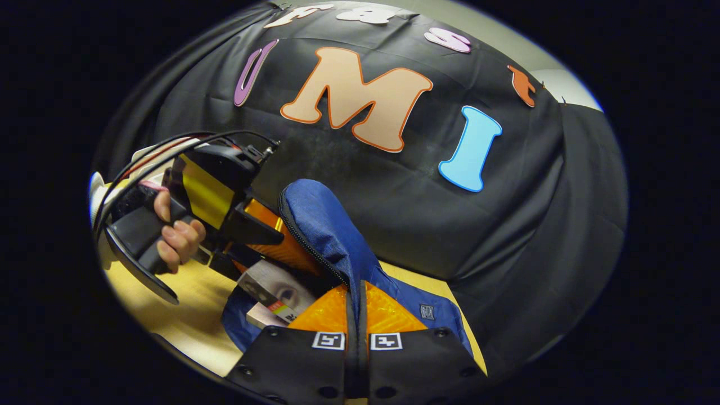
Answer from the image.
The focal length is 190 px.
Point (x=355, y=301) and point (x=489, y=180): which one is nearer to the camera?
point (x=355, y=301)
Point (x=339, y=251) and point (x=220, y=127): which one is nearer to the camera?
point (x=339, y=251)
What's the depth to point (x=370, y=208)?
about 53.2 centimeters
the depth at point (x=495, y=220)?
about 49.1 centimeters
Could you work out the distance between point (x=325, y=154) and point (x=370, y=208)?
about 22.2 centimeters
